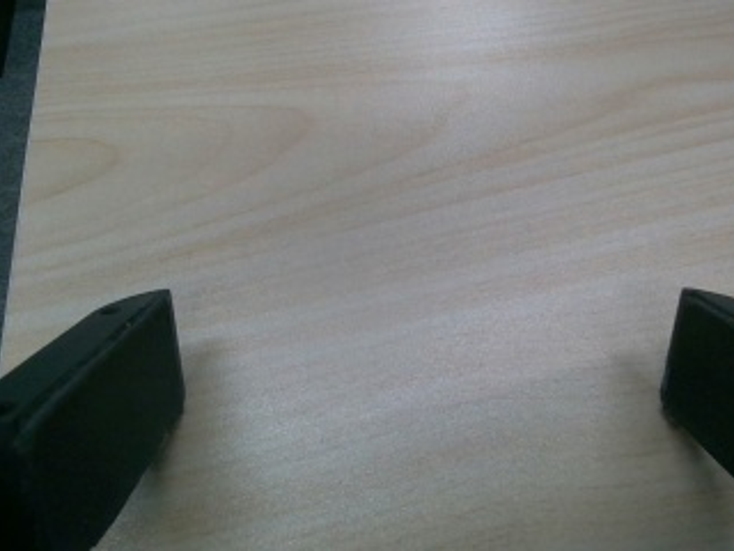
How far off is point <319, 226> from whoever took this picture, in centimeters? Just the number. 11.4
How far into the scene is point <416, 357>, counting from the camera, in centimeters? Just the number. 10.0
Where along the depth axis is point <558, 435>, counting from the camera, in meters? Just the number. 0.093
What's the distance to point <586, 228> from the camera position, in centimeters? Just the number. 11.3
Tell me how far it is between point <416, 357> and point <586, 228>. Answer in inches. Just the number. 2.0
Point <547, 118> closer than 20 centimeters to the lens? Yes.
